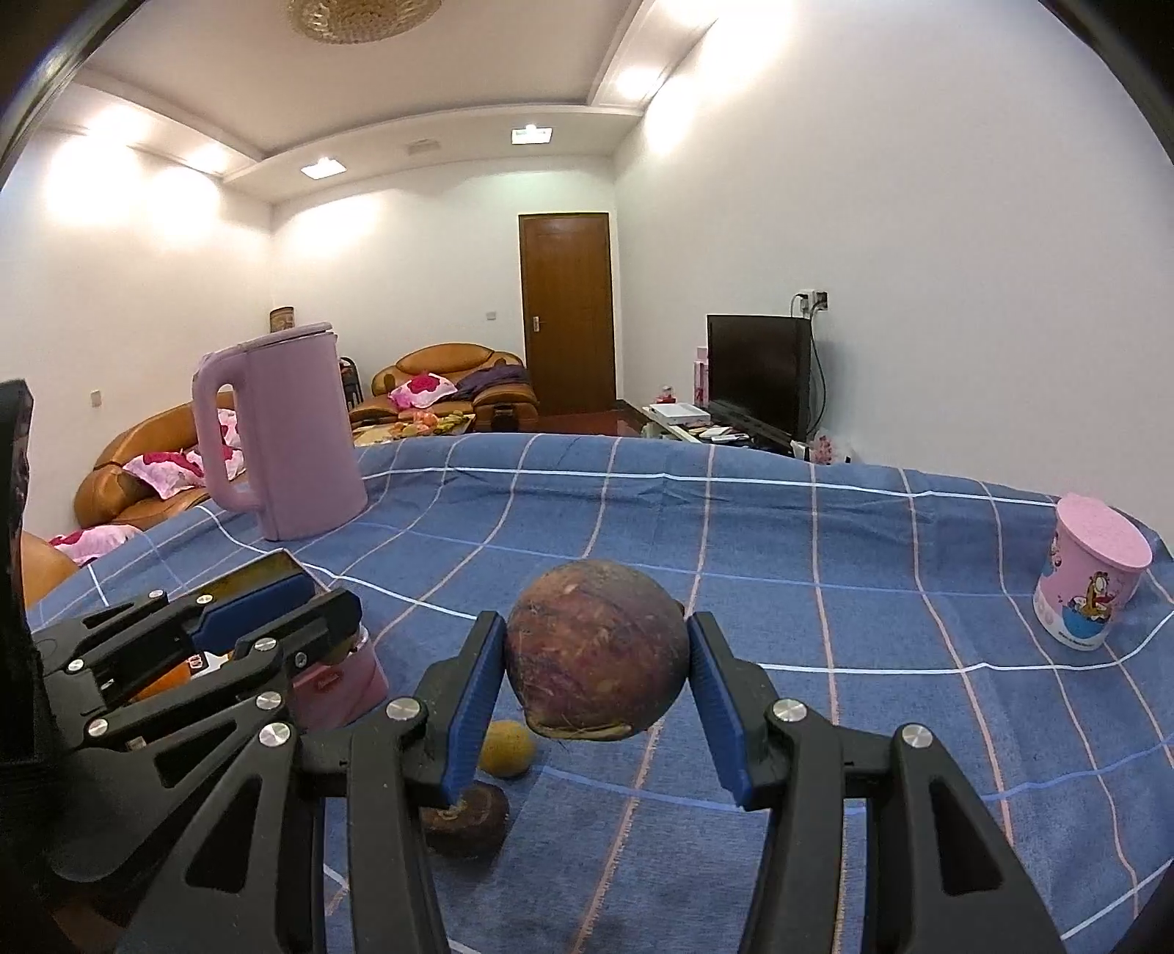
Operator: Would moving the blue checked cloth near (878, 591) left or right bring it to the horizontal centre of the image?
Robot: Left.
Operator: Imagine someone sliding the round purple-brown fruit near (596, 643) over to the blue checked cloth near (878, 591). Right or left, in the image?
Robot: Right.
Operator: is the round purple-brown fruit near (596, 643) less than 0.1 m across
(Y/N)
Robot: Y.
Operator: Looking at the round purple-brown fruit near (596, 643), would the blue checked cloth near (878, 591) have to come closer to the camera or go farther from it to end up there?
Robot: Closer.
